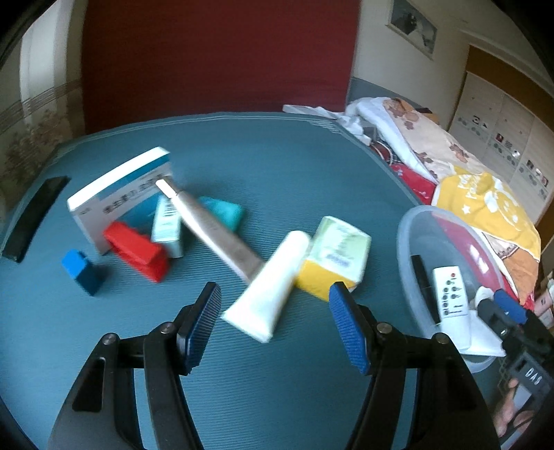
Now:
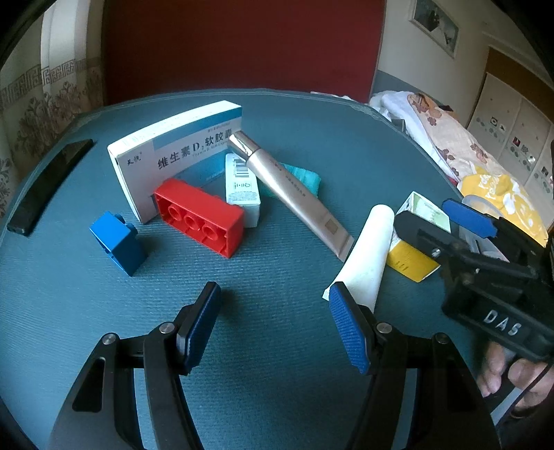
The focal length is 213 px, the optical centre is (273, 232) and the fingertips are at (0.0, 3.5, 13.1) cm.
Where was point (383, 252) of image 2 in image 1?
[288, 277]
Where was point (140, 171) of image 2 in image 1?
[93, 217]
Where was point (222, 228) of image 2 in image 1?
[144, 262]
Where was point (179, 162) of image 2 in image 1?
[122, 206]
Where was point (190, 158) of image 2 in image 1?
[130, 202]
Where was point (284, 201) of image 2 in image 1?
[199, 236]
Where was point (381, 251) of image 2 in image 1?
[286, 276]
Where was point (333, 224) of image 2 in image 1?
[243, 253]
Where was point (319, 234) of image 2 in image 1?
[229, 262]
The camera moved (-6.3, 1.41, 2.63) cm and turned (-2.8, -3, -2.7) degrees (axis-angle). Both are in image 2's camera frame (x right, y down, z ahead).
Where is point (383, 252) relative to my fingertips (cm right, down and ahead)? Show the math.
Same point in image 1: (288, 277)
Lens distortion: too large to triangulate
Estimated depth ≈ 14.5 cm
Right of the camera ≈ 8.3 cm
Down from the camera ≈ 1.5 cm
Offset = (right, down, depth) - fingertips = (8.3, 1.5, 14.5) - (0.0, 3.5, 13.1) = (8.3, -2.0, 1.4) cm
Is that point where the fingertips would close? no
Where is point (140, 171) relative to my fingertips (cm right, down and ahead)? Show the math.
Same point in image 1: (93, 217)
Lens distortion: too large to triangulate
Estimated depth ≈ 11.8 cm
Right of the camera ≈ -8.9 cm
Down from the camera ≈ -4.1 cm
Offset = (right, down, depth) - fingertips = (-8.9, -4.1, 11.8) - (0.0, 3.5, 13.1) = (-8.9, -7.6, -1.3) cm
Is that point where the fingertips would close? no
